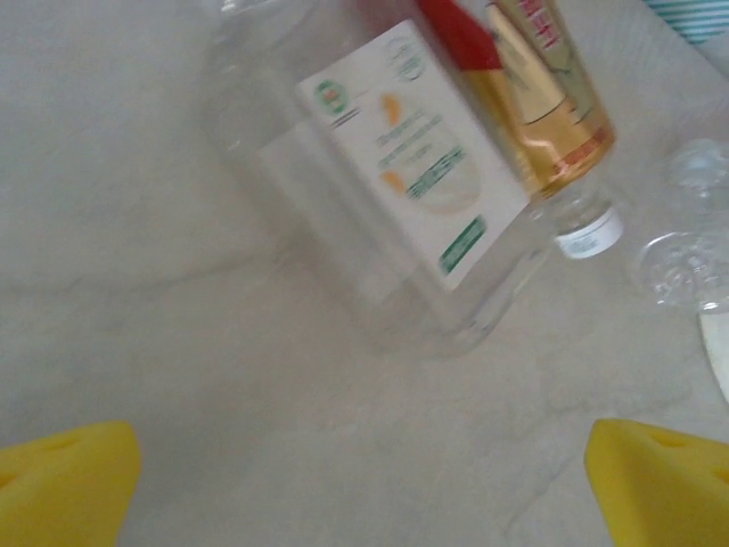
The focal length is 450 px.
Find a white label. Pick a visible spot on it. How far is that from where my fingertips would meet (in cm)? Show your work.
Where the fingertips would meet: pixel (361, 444), depth ≈ 9.3 cm
White label: pixel (391, 107), depth ≈ 15.8 cm
Ahead = object depth − fingertip depth = 15.8 − 9.3 = 6.5 cm
Right of the fingertips ≈ 1.1 cm
Down from the fingertips ≈ -9.4 cm
Total distance = √(ahead² + right² + down²) = √(6.5² + 1.1² + (-9.4)²) = 11.5 cm
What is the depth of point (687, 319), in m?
0.33
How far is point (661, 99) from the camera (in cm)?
36.0
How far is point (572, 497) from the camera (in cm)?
24.5
